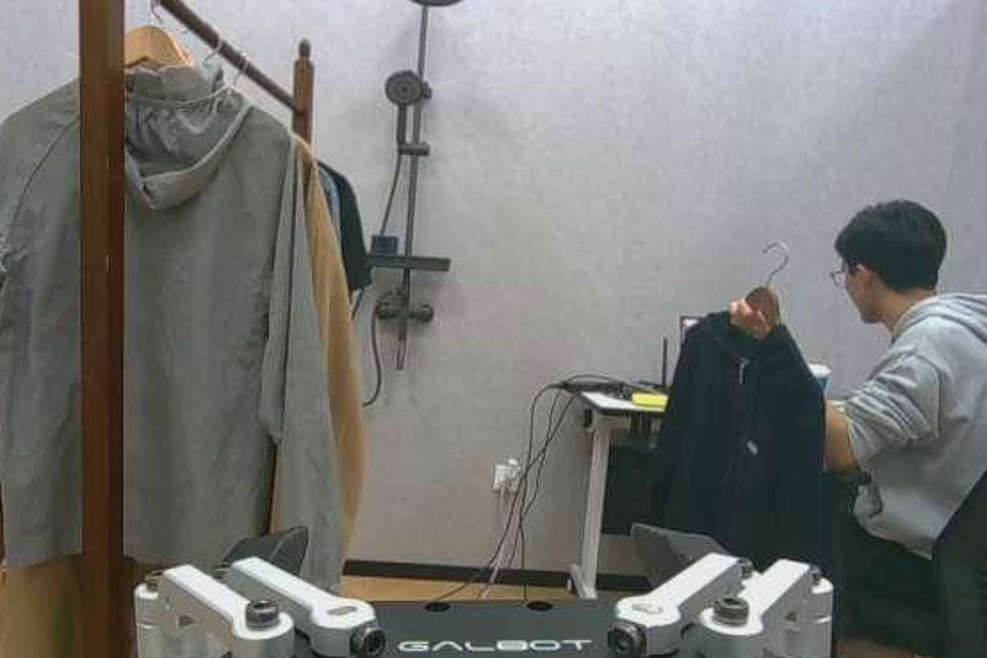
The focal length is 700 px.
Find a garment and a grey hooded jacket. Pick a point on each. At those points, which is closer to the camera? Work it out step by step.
Garment: at (925, 414), depth ≈ 132.5 cm
Grey hooded jacket: at (225, 368), depth ≈ 91.7 cm
Compare the depths: 91.7 < 132.5
Answer: grey hooded jacket
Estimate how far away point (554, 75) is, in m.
2.288
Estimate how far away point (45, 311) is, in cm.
90.4
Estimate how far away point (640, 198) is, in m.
2.341
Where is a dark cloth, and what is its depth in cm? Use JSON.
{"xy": [351, 216], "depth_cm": 124.1}
